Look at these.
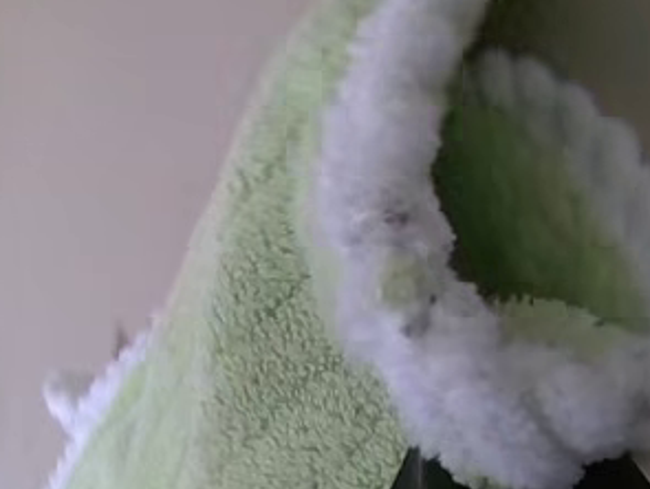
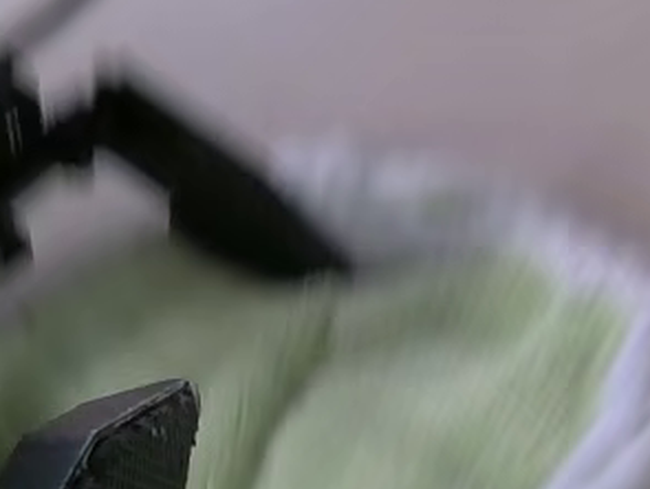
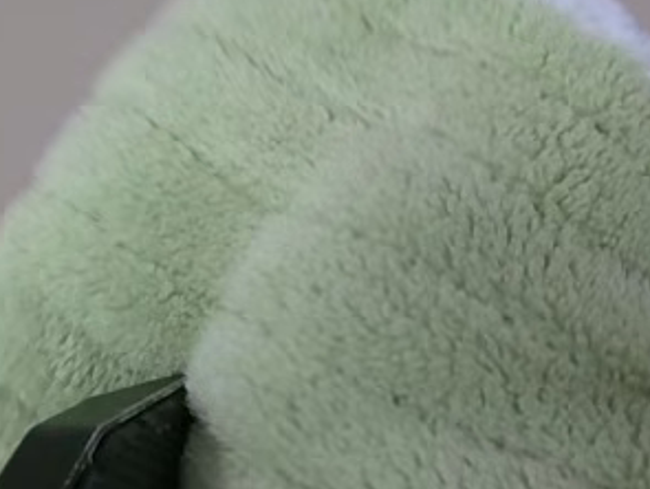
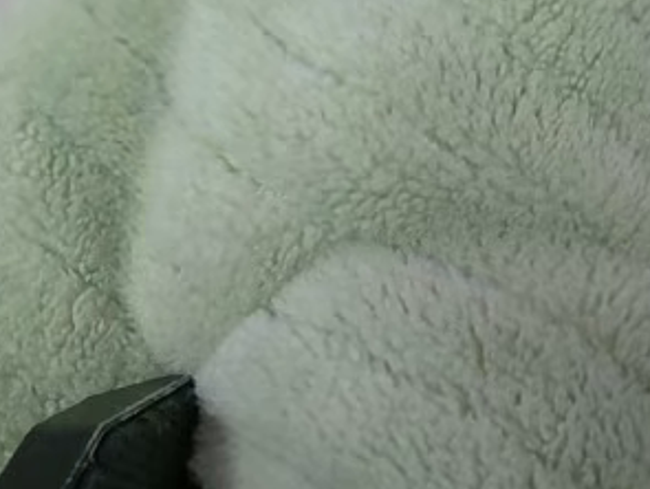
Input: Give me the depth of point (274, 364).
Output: I'd say 3.3 inches.
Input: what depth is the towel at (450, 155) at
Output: Its depth is about 3.5 inches.
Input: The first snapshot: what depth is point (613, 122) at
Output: About 3.7 inches.
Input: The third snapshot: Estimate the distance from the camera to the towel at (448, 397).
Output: I'd estimate 3.1 inches.
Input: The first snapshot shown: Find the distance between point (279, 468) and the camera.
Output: About 4.6 inches.
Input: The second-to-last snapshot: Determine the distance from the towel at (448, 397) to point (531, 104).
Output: Around 1.5 inches.
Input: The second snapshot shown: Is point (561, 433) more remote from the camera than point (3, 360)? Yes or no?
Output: no
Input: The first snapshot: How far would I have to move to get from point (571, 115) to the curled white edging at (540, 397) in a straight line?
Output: Around 1.5 inches.
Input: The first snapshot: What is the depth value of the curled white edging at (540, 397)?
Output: About 2.6 inches.
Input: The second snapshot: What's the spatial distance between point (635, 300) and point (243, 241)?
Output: Close to 3.3 inches.
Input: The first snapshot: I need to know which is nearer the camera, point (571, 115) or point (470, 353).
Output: Point (470, 353) sits closer.
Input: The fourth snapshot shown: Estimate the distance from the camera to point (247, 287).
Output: 3.6 inches, roughly.
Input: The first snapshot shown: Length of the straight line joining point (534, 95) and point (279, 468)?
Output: Looks like 2.3 inches.
